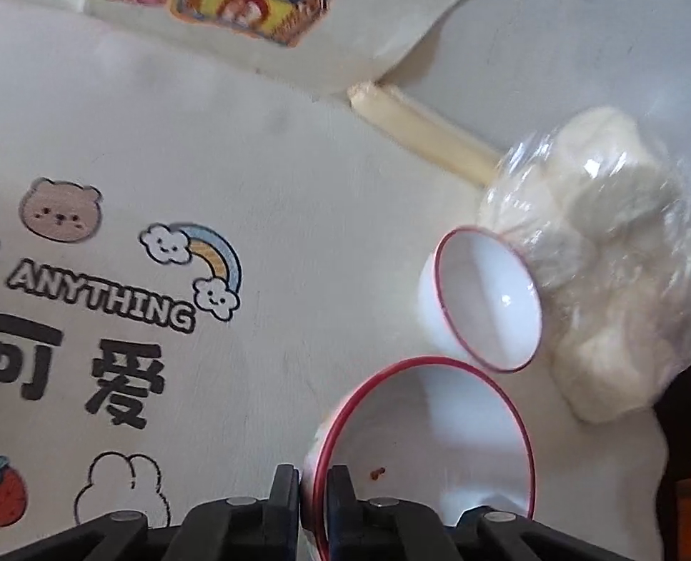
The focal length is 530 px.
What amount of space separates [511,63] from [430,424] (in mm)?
250

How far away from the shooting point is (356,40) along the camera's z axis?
301 millimetres

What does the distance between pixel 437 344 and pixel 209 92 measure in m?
0.196

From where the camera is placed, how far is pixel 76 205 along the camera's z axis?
0.731 feet

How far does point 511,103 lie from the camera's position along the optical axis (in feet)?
1.144

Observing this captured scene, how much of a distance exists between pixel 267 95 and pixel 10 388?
0.716ft

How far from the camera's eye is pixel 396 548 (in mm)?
90

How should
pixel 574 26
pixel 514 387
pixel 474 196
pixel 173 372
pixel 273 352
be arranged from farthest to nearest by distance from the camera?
pixel 474 196 → pixel 514 387 → pixel 574 26 → pixel 273 352 → pixel 173 372

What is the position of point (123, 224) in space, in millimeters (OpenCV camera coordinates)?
(-102, -28, 233)

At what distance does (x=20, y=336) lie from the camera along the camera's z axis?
0.619 ft

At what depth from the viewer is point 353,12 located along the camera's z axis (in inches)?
11.20

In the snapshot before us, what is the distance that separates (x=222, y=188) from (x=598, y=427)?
12.50 inches

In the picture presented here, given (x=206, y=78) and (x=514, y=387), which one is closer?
(x=206, y=78)

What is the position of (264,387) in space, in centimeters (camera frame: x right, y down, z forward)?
(-3.7, 4.9, 24.0)

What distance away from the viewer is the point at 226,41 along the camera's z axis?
29.7 cm

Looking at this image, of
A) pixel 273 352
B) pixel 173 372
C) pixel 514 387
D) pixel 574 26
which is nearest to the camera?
pixel 173 372

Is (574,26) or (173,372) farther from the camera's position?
(574,26)

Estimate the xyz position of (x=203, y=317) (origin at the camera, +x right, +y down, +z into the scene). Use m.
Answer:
(-0.065, 0.016, 0.237)

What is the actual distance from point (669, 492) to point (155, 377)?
658 mm

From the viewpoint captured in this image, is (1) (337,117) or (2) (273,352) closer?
(2) (273,352)

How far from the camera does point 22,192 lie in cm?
21.0

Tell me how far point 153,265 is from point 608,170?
0.242 m

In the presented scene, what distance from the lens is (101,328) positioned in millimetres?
209
